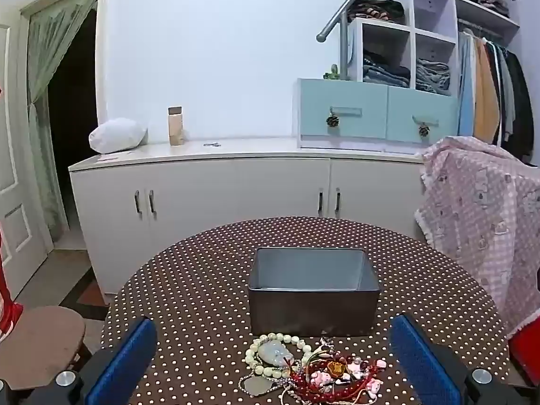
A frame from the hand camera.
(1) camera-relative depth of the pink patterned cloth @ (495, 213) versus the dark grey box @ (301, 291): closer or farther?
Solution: Farther.
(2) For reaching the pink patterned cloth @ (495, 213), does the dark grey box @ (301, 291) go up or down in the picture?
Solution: Up.
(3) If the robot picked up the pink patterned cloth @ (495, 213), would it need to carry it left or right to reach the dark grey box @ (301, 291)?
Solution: Left.
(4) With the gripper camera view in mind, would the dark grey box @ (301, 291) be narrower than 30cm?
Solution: Yes.
